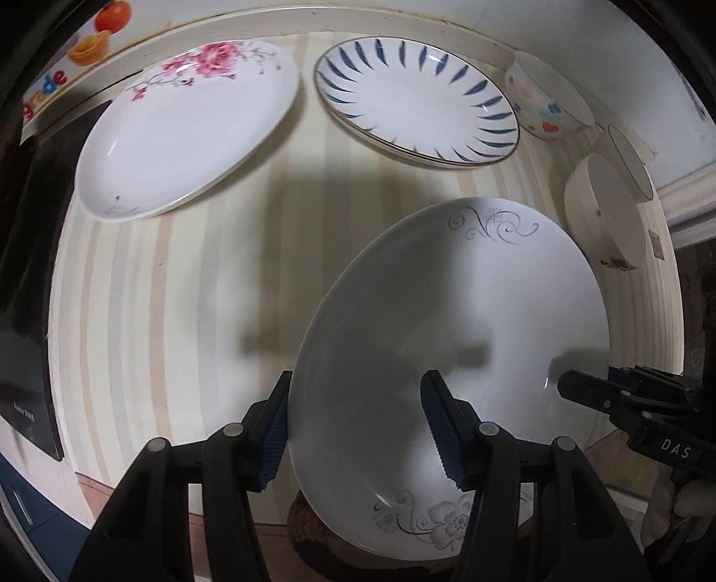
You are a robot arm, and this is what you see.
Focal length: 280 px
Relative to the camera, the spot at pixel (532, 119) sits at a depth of 21 centimetres.
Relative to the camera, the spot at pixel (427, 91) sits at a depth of 22 centimetres.
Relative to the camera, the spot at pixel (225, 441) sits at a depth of 6 centimetres.
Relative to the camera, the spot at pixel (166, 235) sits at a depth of 17 centimetres.
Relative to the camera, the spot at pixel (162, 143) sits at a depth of 17 centimetres.
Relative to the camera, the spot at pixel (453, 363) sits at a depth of 15 centimetres.
